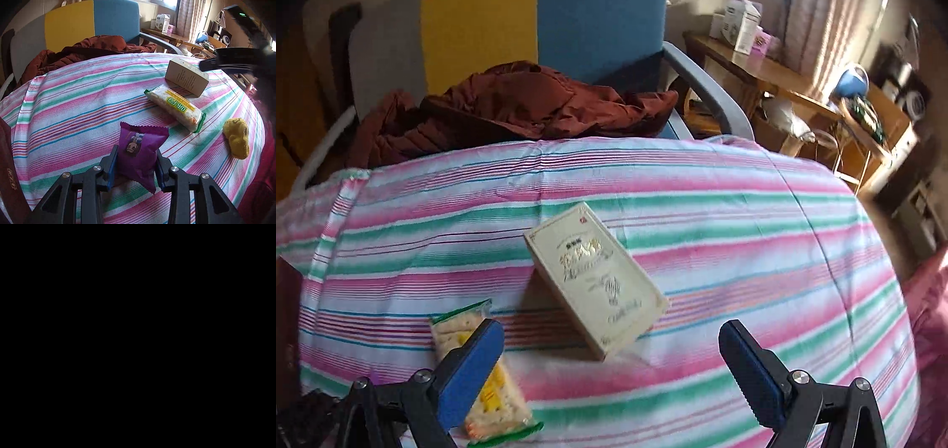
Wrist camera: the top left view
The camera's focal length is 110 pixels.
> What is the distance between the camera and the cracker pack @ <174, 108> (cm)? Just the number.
15.2
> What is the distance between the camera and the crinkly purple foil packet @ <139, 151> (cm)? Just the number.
8.6
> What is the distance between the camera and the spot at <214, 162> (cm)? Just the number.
12.2
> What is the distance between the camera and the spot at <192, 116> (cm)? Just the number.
14.7
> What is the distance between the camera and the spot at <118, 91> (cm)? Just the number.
18.6
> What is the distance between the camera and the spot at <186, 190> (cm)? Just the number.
4.9
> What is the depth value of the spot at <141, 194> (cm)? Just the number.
9.5
